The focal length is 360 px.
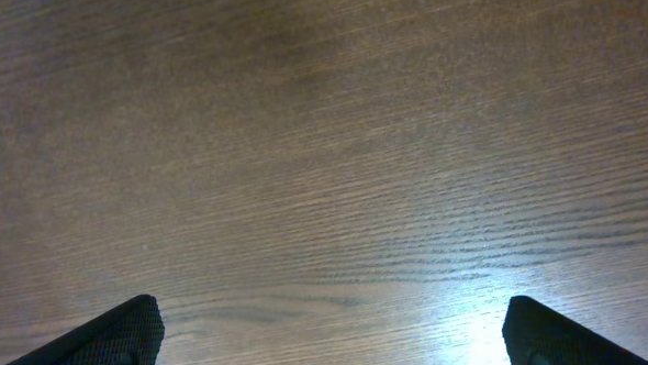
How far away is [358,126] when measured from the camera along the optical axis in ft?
0.638

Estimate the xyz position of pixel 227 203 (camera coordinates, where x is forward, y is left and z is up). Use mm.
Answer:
(208, 56, -12)

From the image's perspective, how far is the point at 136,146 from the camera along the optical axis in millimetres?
206

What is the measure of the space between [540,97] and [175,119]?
199 millimetres

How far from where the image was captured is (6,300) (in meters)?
0.229

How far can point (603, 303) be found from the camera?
200 mm

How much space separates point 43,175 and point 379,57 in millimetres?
208

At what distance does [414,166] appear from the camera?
0.642 ft

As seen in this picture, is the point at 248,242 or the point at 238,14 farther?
the point at 248,242

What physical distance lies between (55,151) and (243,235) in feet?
0.397

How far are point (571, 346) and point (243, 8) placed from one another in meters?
0.196

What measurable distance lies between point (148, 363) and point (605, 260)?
0.752ft

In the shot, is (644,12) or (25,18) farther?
(25,18)

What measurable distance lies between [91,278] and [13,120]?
0.339ft

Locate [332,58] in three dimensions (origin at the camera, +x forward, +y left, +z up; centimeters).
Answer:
(19.0, -0.4, 6.6)

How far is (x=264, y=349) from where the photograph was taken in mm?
221

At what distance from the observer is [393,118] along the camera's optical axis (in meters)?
0.192

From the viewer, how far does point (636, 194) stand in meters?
0.189

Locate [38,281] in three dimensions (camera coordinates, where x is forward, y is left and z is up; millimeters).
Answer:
(225, 179, -63)

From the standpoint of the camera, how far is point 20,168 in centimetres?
21.4
